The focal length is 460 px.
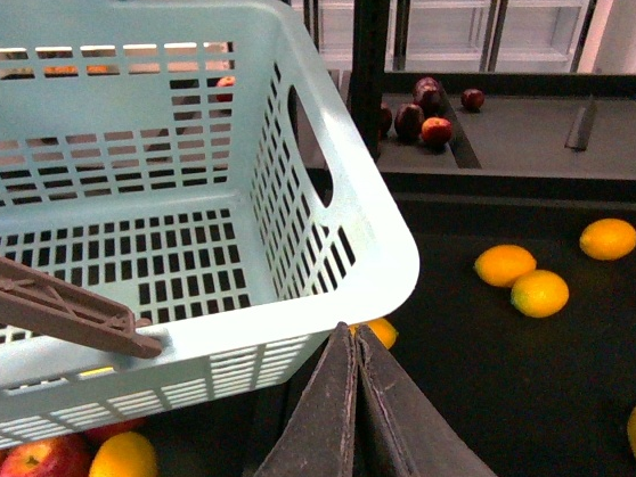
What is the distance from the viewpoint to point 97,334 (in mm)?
141

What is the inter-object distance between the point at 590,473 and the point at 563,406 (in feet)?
0.255

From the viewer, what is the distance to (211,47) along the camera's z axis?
35.2 centimetres

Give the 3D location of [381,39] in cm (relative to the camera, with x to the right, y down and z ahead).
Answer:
(10.3, -32.6, 73.7)

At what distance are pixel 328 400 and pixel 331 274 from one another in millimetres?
217

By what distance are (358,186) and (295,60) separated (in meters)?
0.121

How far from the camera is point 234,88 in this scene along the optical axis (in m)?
0.373

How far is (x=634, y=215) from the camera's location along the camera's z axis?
2.483ft

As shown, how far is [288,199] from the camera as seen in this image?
1.082 ft

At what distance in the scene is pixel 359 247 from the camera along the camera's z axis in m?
0.233

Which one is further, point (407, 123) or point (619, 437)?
point (407, 123)

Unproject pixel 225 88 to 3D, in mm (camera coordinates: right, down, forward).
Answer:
(-76, -124, 372)

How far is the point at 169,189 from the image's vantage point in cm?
43.4

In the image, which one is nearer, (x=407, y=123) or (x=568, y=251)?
(x=568, y=251)

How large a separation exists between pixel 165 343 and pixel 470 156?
98.2cm

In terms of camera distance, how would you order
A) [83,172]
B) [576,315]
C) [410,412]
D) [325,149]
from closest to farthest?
[410,412] < [325,149] < [83,172] < [576,315]

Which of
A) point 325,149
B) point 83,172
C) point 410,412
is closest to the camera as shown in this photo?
point 410,412

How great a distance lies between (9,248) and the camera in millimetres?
389

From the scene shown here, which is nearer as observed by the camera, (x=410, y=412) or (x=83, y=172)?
(x=410, y=412)

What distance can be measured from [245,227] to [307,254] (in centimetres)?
14.3

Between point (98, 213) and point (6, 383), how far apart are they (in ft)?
0.981

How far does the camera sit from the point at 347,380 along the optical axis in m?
0.079

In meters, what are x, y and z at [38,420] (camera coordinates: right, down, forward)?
(-0.140, 0.091, 0.224)
